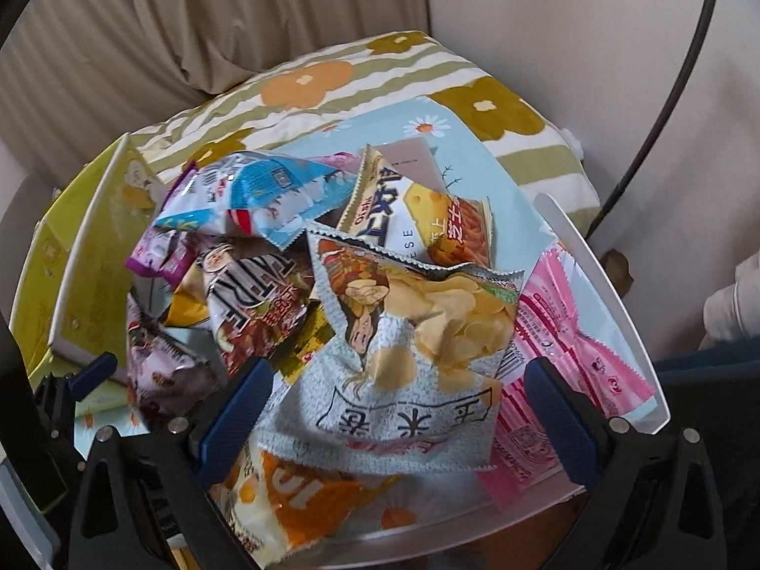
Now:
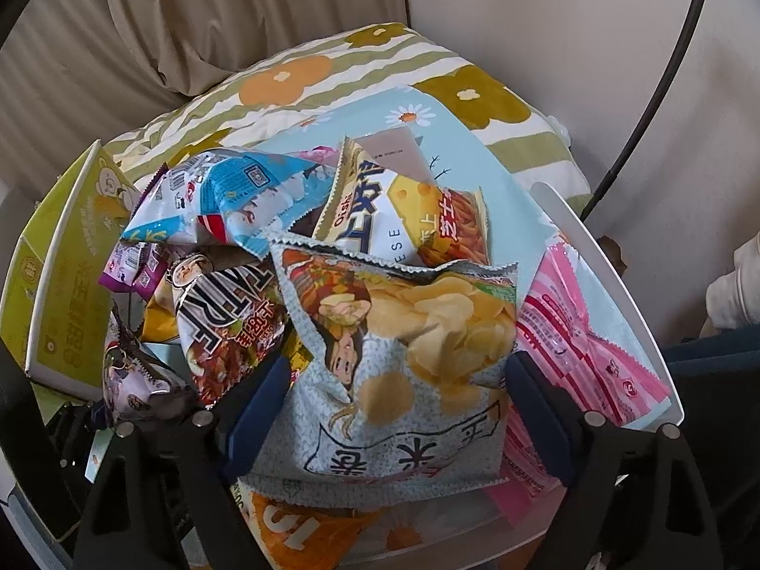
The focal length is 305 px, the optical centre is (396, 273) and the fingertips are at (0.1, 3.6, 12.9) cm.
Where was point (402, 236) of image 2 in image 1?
[414, 236]
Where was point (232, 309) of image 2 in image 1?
[259, 292]
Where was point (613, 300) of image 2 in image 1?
[606, 306]
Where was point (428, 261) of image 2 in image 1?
[436, 259]
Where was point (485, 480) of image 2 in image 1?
[475, 465]
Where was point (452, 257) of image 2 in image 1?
[457, 257]
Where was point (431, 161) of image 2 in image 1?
[444, 170]
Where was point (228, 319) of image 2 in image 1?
[256, 301]
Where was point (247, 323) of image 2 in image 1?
[273, 305]
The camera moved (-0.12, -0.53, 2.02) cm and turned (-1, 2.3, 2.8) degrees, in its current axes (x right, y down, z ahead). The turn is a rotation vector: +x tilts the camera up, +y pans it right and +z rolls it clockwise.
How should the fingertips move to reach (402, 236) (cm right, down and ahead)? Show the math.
In image 1: (414, 236)
Lens distortion: small
Without the rotation = (414, 236) rotated by (1, -2.3, -2.8) degrees = (400, 230)
Shift in y = 230 - 236 = -6 px, too small to triangulate
Depth ≈ 13.5 cm
Right of the camera = (x - centre x) * depth / focal length = (402 - 396) * 13.5 / 305 = 0.3 cm
Down from the camera = (y - centre y) * depth / focal length = (236 - 273) * 13.5 / 305 = -1.6 cm
From the fingertips = (right, down, depth) - fingertips = (0.3, -1.6, 13.5) - (0.1, 3.6, 12.9) = (0.2, -5.2, 0.6) cm
Would closing now pinch that exact spot? no
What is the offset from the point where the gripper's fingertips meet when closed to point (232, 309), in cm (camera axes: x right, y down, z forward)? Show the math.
In image 1: (259, 292)
Lens distortion: too large to triangulate
Depth ≈ 14.8 cm
Right of the camera ≈ -8.9 cm
Down from the camera ≈ 2.0 cm
From the fingertips = (right, down, depth) - fingertips = (-8.9, 2.0, 14.8) - (0.1, 3.6, 12.9) = (-9.0, -1.6, 1.9) cm
Would closing now pinch that exact spot? no
